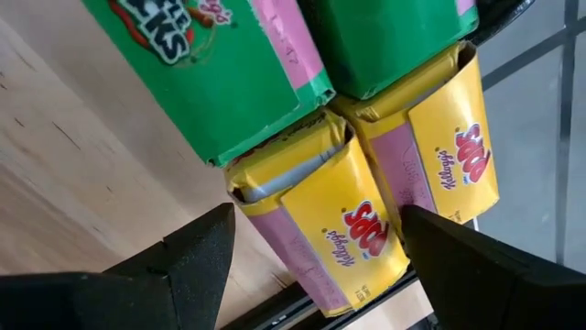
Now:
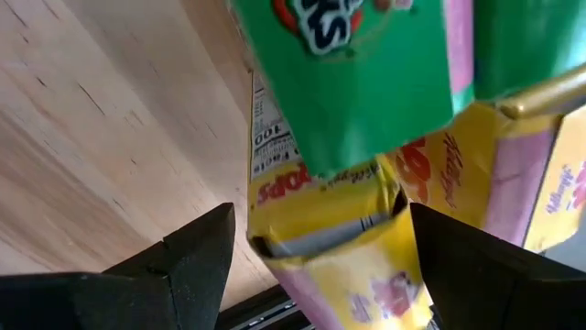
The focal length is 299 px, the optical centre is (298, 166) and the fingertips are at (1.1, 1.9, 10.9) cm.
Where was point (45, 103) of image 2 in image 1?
[23, 141]
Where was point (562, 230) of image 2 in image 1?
[476, 201]
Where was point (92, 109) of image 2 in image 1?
[67, 143]
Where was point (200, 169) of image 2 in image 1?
[175, 193]
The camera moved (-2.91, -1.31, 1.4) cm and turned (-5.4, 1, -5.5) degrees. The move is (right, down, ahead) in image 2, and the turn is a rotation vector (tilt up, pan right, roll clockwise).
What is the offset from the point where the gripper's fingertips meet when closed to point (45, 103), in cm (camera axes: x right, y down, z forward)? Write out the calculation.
Match in image 1: (23, 141)
Lens distortion: small
Corrected for the turn = (23, 141) rotated by (5.4, -1, 5.5) degrees = (14, 84)
Disparity in x = 14 - 45 = -31 px
Pixels from centre = 14 - 298 = -284 px
Depth = (focal length * move right - pixels from centre * move ahead) / disparity = (299 * (-2.91) - (-284) * 1.4) / (-31) = (-870.09 - (-397.6)) / (-31) = -472.49 / (-31) = 15.2 cm
Right of the camera ~ -13.1 cm
Down from the camera ~ -3.2 cm
From the fingertips = (right, down, depth) - fingertips = (-13.1, -3.2, 15.2) - (1.1, 1.9, 10.9) = (-14.2, -5.1, 4.3) cm
Between the fingers? no
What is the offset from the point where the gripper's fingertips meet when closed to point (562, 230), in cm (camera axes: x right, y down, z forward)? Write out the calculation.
Match in image 1: (476, 201)
Lens distortion: small
Corrected for the turn = (476, 201) rotated by (5.4, -1, 5.5) degrees = (465, 189)
Disparity in x = 465 - 562 = -97 px
Pixels from centre = 465 - 298 = 167 px
Depth = (focal length * move right - pixels from centre * move ahead) / disparity = (299 * (-2.91) - 167 * 1.4) / (-97) = (-870.09 - 233.8) / (-97) = -1103.89 / (-97) = 11.4 cm
Right of the camera = (x - centre x) * depth / focal length = (562 - 298) * 11.4 / 299 = 10.1 cm
Down from the camera = (y - centre y) * depth / focal length = (230 - 166) * 11.4 / 299 = 2.4 cm
From the fingertips = (right, down, depth) - fingertips = (10.1, 2.4, 11.4) - (1.1, 1.9, 10.9) = (9.0, 0.5, 0.5) cm
Between the fingers? no
